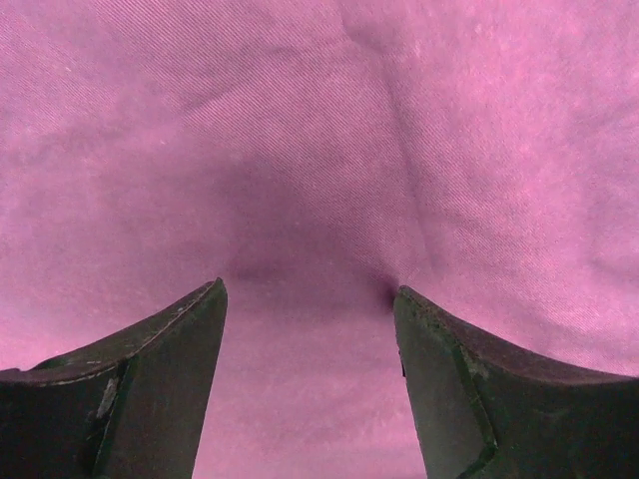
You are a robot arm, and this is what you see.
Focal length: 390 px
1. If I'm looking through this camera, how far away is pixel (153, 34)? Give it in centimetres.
10.9 cm
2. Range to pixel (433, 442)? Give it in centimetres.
9.9 cm
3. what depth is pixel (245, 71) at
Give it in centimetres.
11.3 cm
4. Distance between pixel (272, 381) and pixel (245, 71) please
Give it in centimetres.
14.3 cm
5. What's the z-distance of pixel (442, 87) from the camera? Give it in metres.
0.111 m
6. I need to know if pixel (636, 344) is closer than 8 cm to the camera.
no
